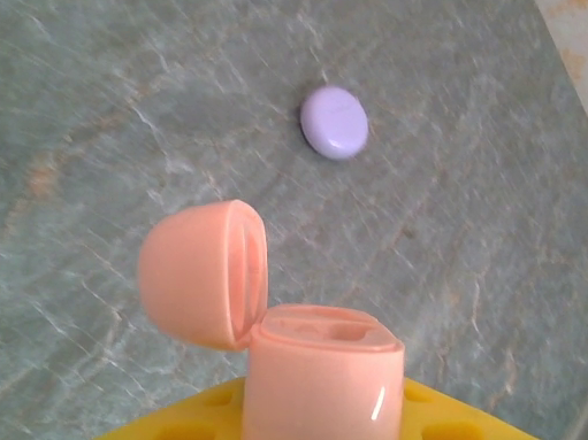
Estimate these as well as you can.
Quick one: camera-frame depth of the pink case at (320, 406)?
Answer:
5.0 cm
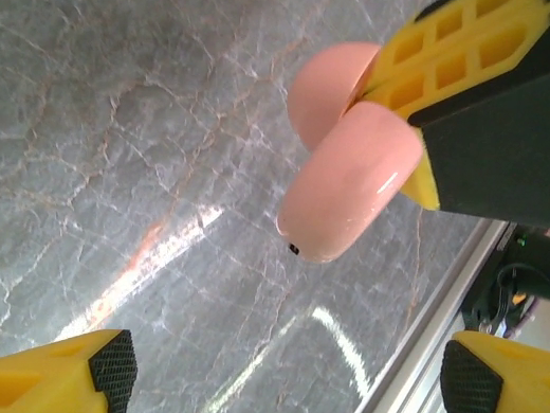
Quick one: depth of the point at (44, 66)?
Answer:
12.9 cm
